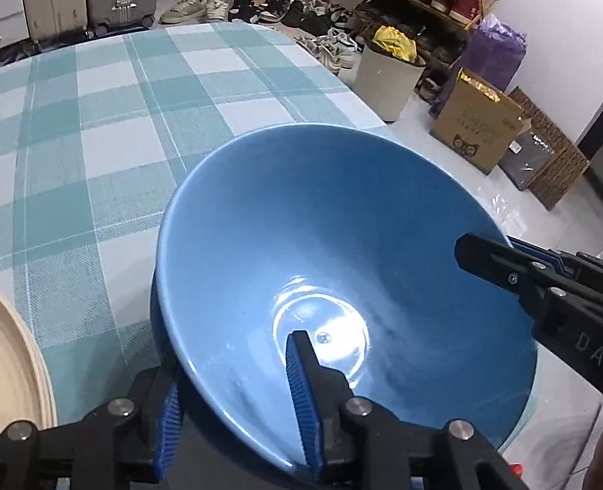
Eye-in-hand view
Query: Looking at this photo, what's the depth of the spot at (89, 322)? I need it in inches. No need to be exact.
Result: About 8 inches from the camera.
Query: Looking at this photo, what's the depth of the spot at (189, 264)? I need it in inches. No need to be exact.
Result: About 5 inches from the camera.
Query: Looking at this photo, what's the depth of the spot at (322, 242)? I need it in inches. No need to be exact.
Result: About 8 inches from the camera.
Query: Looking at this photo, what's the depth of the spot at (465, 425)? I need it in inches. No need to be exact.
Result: About 3 inches from the camera.
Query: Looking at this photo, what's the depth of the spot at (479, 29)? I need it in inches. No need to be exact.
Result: About 42 inches from the camera.
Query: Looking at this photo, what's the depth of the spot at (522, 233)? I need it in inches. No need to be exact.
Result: About 47 inches from the camera.
